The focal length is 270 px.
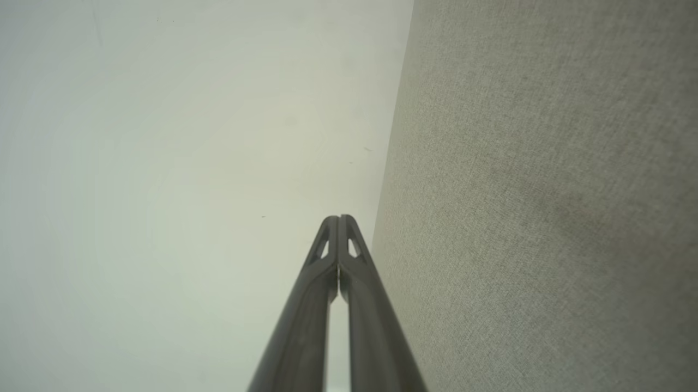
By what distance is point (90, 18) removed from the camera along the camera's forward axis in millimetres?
335
